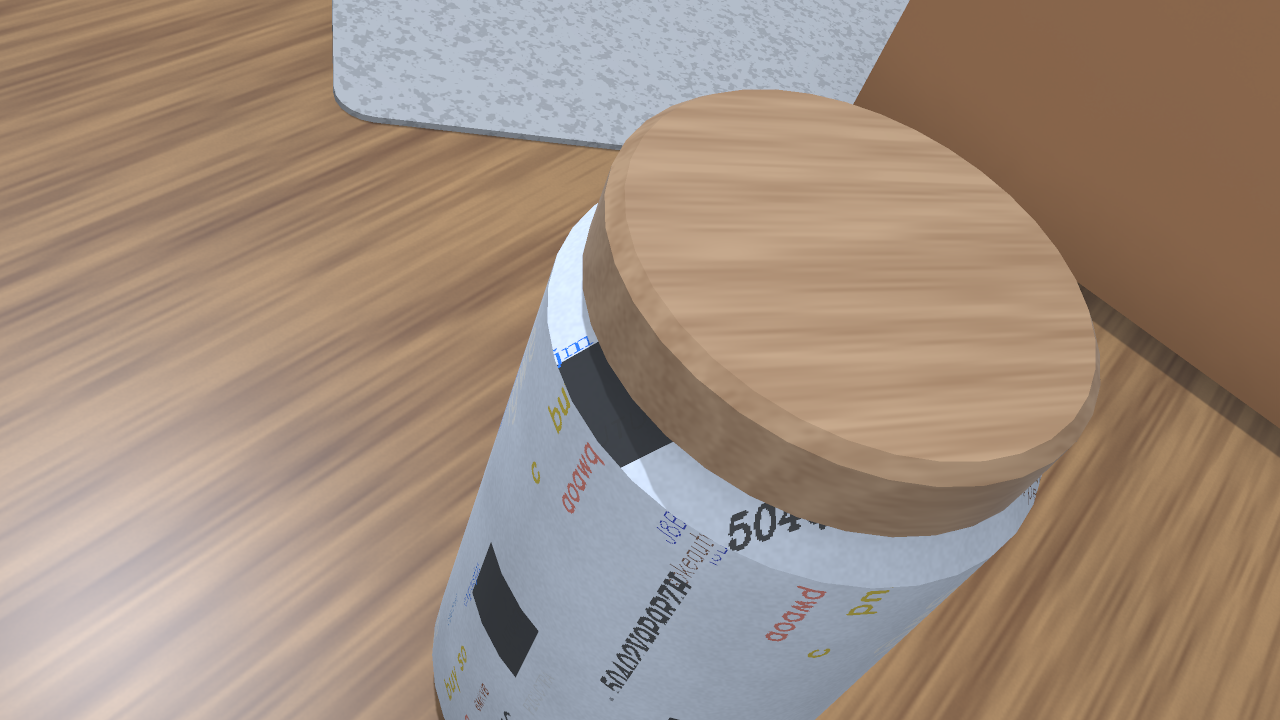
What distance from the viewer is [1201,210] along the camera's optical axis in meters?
0.337

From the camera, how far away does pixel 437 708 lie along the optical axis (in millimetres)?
215

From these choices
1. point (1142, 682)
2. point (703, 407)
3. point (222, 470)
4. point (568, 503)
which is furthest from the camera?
point (1142, 682)

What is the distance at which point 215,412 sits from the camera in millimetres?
243

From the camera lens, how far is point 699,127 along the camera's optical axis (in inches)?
5.63

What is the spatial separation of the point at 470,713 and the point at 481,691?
1.1 centimetres

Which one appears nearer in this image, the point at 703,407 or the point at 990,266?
the point at 703,407

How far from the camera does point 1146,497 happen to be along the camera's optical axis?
0.317 metres

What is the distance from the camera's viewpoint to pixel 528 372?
149mm

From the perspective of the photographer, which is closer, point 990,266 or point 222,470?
point 990,266

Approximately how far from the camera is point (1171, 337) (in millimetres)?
362

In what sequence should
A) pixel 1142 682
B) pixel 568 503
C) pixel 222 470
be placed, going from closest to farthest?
pixel 568 503 → pixel 222 470 → pixel 1142 682

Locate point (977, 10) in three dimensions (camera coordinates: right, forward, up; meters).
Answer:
(0.112, 0.350, 0.116)

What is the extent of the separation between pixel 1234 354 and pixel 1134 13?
0.386 feet

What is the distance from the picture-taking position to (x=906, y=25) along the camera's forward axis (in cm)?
36.8

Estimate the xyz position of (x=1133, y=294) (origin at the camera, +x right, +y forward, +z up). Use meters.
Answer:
(0.169, 0.363, 0.022)

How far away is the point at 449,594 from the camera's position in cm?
20.2

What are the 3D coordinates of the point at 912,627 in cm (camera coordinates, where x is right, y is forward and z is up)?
(3.9, 15.0, -3.8)

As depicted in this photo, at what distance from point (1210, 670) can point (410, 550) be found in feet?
0.693

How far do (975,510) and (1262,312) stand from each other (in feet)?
0.886

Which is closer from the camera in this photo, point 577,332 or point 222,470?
point 577,332

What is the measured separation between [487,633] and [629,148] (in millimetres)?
87

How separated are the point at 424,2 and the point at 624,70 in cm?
7.2
